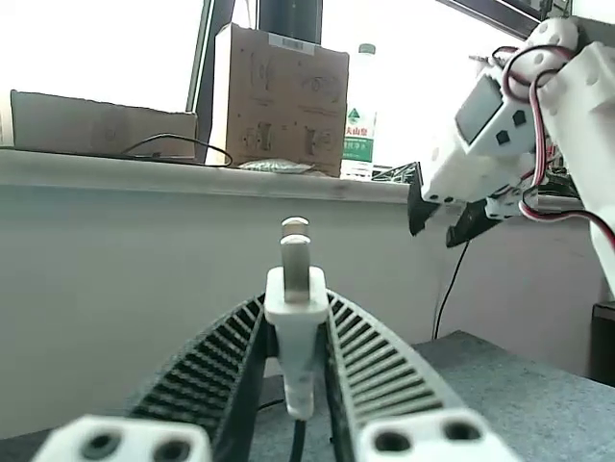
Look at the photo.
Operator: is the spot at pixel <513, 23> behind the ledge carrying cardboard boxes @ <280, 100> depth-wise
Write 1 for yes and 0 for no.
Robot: 1
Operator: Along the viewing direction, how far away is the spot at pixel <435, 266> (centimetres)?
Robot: It's 72 centimetres away.
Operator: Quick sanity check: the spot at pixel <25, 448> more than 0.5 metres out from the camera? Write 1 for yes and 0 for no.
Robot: 0
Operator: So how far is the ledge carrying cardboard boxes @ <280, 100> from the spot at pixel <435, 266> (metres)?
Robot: Close to 0.38 metres.
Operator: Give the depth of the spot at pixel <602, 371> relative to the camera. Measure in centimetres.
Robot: Approximately 114 centimetres.
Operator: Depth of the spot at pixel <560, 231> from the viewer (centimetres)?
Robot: That's 92 centimetres.
